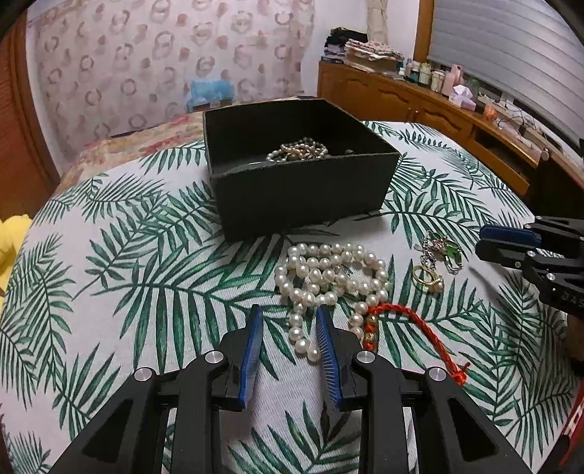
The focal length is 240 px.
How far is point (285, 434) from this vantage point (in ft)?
0.28

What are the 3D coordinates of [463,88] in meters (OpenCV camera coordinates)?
(0.946, -0.849, 0.876)

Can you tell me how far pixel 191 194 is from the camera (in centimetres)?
20.0

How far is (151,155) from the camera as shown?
0.25m

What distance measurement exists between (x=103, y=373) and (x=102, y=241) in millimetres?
114

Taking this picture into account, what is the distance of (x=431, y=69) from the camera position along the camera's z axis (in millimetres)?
1180

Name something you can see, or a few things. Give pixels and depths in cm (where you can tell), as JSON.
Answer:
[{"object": "wooden dresser", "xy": [445, 108], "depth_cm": 94.2}, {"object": "black open box", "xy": [302, 190], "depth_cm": 14.8}, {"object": "gold ring", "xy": [426, 277]}, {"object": "red cord bracelet", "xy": [430, 335]}, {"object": "beaded bracelet", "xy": [299, 151]}, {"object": "white pearl necklace", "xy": [329, 276]}]

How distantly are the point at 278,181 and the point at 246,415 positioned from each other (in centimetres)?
12.7

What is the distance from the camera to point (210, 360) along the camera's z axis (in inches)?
2.83

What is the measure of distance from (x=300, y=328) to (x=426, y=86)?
1842 millimetres

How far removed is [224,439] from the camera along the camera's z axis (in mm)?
81

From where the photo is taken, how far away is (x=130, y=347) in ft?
0.35

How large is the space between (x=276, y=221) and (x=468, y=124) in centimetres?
125.8

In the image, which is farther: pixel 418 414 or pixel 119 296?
pixel 119 296

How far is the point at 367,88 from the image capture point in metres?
1.41

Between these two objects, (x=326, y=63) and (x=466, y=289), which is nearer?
(x=466, y=289)

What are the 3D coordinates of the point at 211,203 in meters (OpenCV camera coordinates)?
(-0.067, -0.029, 0.192)

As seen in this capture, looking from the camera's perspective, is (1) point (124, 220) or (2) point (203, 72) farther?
(2) point (203, 72)
